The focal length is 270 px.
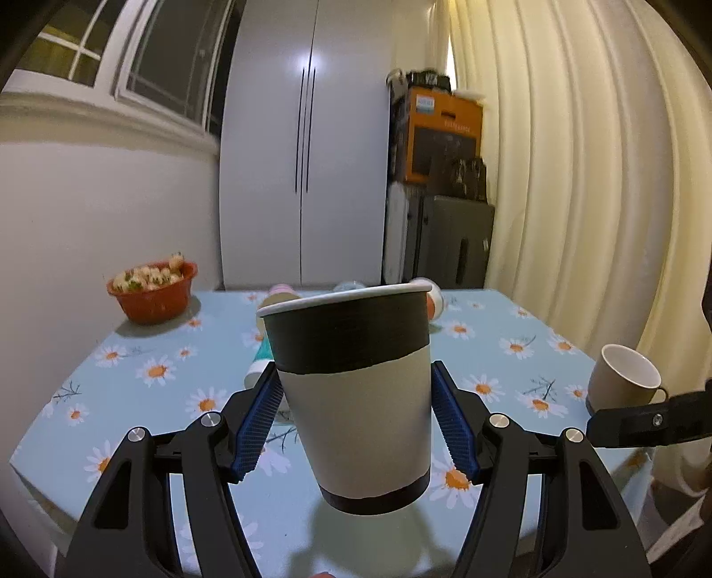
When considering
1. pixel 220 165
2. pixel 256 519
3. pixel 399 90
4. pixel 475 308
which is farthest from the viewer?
pixel 220 165

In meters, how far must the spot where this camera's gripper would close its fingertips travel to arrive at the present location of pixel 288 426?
0.147

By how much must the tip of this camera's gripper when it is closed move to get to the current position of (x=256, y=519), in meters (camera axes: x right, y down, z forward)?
(-0.070, 0.121, 0.006)

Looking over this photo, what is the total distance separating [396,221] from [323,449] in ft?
5.033

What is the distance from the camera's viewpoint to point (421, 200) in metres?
1.237

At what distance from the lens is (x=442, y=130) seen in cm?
119.4

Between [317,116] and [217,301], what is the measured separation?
4.472 ft

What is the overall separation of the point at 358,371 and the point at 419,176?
55.45 inches

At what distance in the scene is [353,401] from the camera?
3.31 inches

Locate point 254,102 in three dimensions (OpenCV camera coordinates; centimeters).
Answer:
(-60.8, -115.6, 124.1)

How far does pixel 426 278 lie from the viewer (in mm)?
1269

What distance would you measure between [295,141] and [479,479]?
65.94 inches

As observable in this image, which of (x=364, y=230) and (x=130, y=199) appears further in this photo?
(x=364, y=230)

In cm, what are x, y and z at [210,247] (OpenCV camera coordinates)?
(-85.9, -29.2, 142.5)

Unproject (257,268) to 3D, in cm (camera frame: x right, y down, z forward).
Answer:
(-61.6, -18.0, 162.1)

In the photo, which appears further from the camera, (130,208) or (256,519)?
(130,208)

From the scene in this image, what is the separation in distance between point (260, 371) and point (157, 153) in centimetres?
104.3

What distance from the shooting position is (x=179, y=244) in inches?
41.32

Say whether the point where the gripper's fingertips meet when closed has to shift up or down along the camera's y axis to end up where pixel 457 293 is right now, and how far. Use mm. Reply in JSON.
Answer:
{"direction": "up", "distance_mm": 43}

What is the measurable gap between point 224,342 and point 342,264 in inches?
54.10

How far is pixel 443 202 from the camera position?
1.121 m

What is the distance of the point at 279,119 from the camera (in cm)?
131.2

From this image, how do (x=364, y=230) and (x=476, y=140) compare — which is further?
(x=364, y=230)

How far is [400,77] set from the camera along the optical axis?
1.176 meters

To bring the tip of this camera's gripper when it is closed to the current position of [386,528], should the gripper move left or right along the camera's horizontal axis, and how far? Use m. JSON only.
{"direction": "right", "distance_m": 0.020}

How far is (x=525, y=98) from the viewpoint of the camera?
0.807 meters

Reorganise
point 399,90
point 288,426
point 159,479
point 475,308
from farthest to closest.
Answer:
point 399,90 → point 475,308 → point 288,426 → point 159,479
